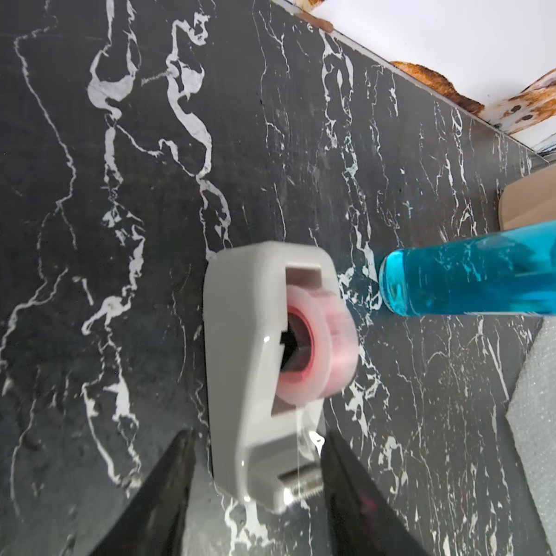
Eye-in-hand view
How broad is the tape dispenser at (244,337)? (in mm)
72 millimeters

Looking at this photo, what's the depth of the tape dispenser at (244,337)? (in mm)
137 millimeters

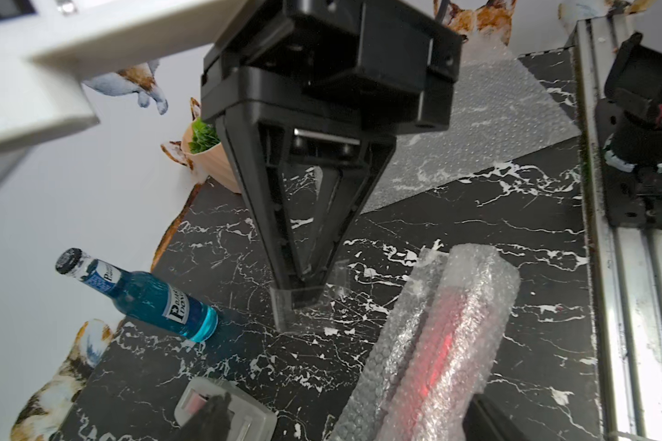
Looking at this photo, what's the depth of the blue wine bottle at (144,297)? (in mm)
376 millimeters

